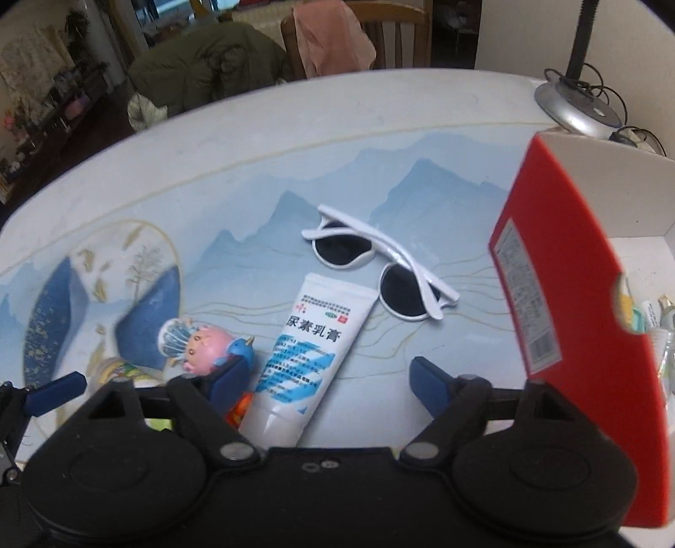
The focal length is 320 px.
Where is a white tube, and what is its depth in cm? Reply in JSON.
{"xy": [329, 312], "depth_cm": 20.1}
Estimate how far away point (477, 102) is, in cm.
34.5
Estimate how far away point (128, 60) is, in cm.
285.1
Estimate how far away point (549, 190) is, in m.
0.135
